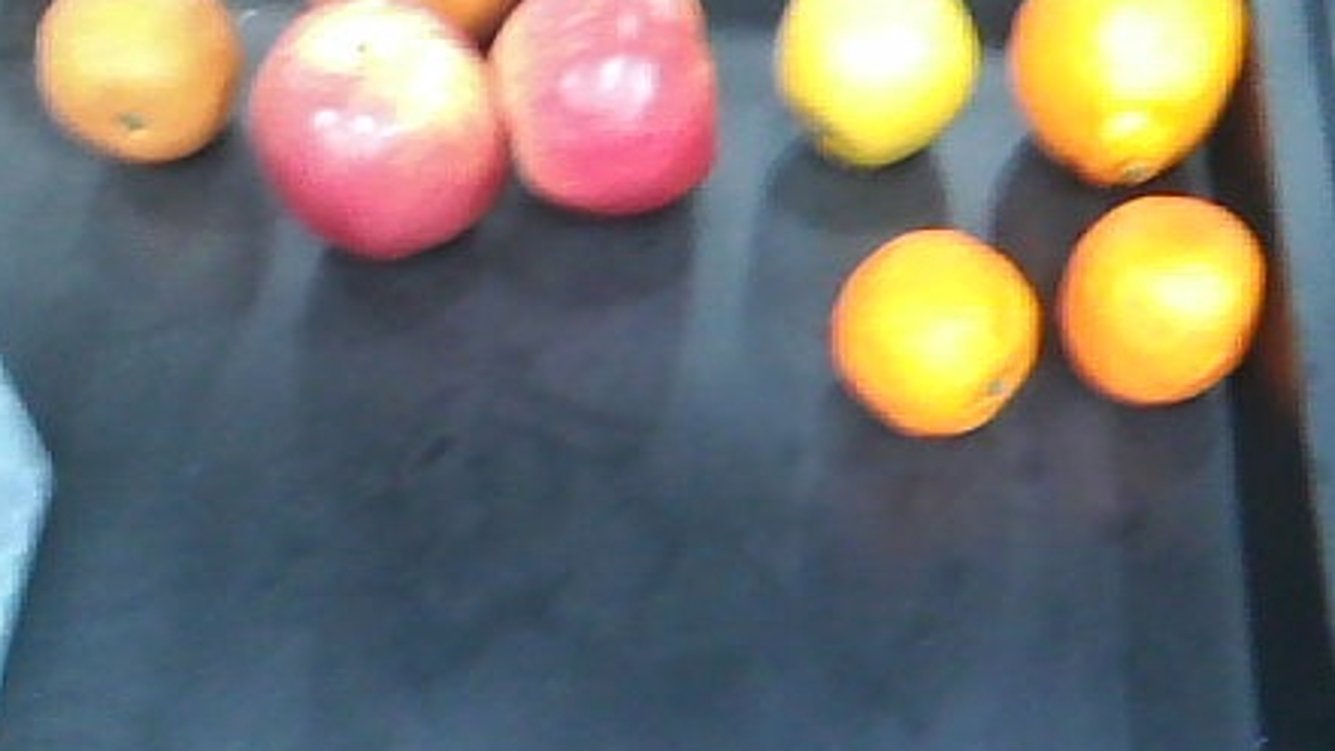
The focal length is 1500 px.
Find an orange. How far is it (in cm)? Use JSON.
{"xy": [1160, 289], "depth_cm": 54.5}
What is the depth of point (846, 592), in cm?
54.4
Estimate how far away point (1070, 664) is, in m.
0.53
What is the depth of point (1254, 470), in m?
0.56
